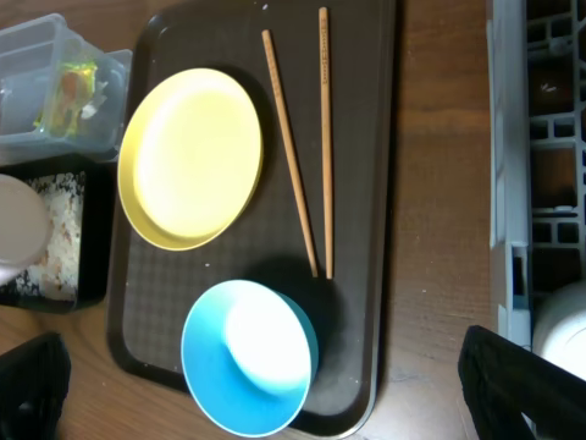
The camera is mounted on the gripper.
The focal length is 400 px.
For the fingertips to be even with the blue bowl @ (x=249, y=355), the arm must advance 19.8 cm.
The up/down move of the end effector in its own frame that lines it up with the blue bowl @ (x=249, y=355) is 18.6 cm down.
